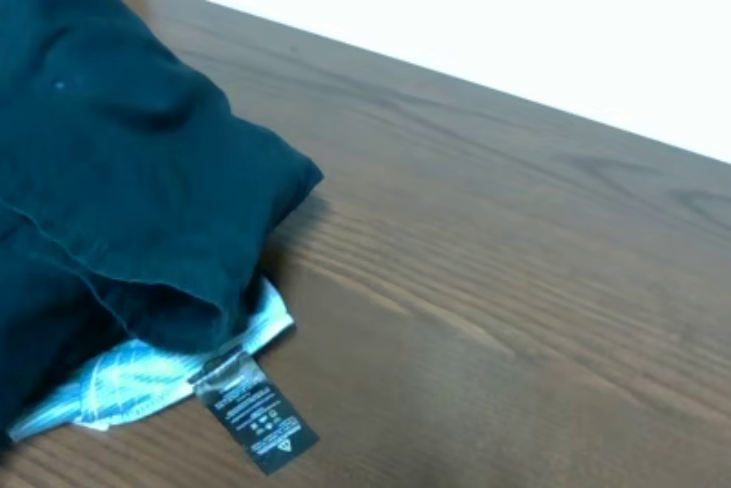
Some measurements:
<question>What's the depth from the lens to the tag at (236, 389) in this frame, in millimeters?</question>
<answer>276</answer>
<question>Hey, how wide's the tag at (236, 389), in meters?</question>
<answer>0.028</answer>
